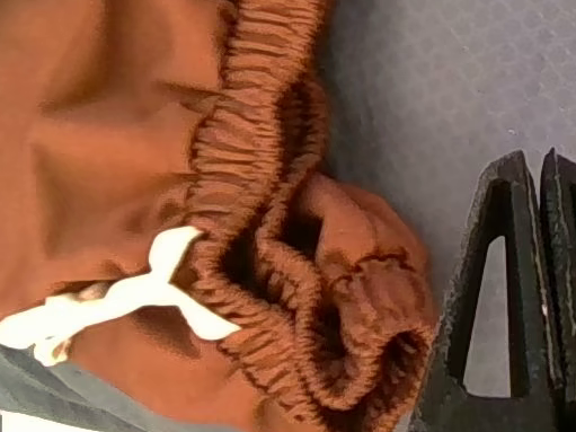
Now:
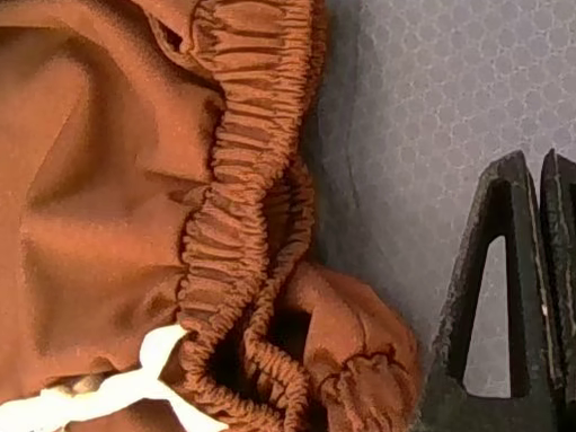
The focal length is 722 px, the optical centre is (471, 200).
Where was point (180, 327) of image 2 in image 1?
[193, 228]
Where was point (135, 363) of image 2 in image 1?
[145, 267]
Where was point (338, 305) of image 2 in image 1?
[351, 208]
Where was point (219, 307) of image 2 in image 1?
[232, 207]
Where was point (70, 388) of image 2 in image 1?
[77, 295]
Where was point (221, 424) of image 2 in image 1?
[232, 325]
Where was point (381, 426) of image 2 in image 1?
[397, 316]
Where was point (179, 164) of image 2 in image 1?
[193, 72]
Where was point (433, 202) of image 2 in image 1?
[446, 116]
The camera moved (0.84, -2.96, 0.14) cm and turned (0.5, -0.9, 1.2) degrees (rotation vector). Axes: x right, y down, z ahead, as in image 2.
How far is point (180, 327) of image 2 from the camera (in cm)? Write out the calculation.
Match in image 1: (193, 228)
Lens distortion: small
With the camera's turn undone = (193, 228) rotated by (-0.5, 0.9, -1.2) degrees = (207, 240)
Parallax in y = 240 - 327 = -87 px
Pixels from centre = 240 - 200 = 40 px
Depth = (focal length * move down - pixels from centre * move ahead) / parallax = (722 * (-2.96) - 40 * 0.14) / (-87) = (-2137.12 - 5.6) / (-87) = -2142.72 / (-87) = 24.6 cm
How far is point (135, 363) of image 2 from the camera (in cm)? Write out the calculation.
Match in image 1: (145, 267)
Lens distortion: small
With the camera's turn undone = (145, 267) rotated by (-0.5, 0.9, -1.2) degrees = (160, 280)
Parallax in y = 280 - 363 = -83 px
Pixels from centre = 280 - 200 = 80 px
Depth = (focal length * move down - pixels from centre * move ahead) / parallax = (722 * (-2.96) - 80 * 0.14) / (-83) = (-2137.12 - 11.2) / (-83) = -2148.32 / (-83) = 25.9 cm
